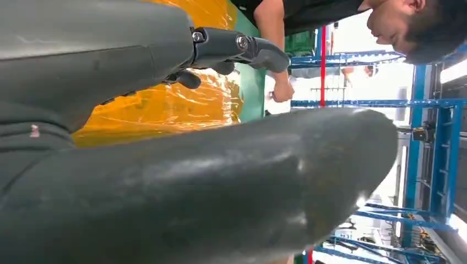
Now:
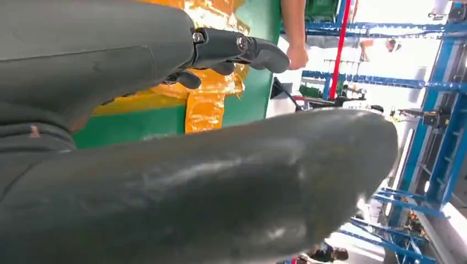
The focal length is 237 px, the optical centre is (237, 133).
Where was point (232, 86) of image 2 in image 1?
[229, 122]
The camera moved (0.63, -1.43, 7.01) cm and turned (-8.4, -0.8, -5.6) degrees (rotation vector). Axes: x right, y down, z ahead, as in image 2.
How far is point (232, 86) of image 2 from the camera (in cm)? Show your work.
Same point in image 1: (229, 122)
Lens distortion: small
With the camera's turn undone = (229, 122) rotated by (8.4, 0.8, 5.6) degrees = (235, 86)
Parallax in x = 235 - 232 = 3 px, too small to triangulate
Estimated depth ≈ 49.5 cm
